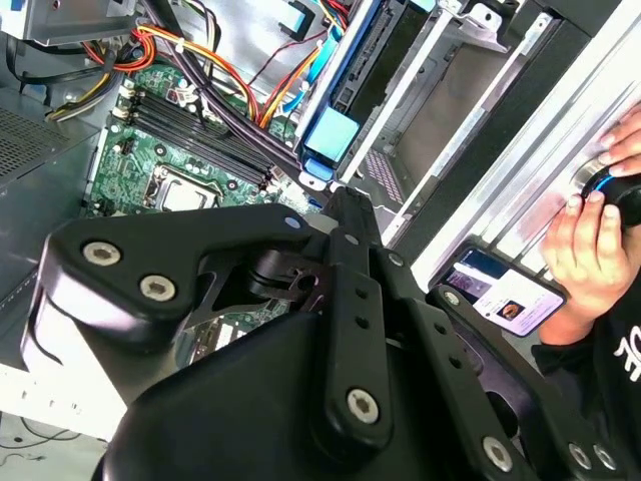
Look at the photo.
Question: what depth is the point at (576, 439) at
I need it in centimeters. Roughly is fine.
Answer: 9 centimeters

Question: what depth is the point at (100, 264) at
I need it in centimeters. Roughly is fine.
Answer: 7 centimeters

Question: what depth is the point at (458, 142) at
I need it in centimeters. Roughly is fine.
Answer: 22 centimeters

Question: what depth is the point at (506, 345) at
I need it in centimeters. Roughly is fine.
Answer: 11 centimeters

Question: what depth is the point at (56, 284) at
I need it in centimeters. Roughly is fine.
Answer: 7 centimeters

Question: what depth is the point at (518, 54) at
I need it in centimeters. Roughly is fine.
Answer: 20 centimeters

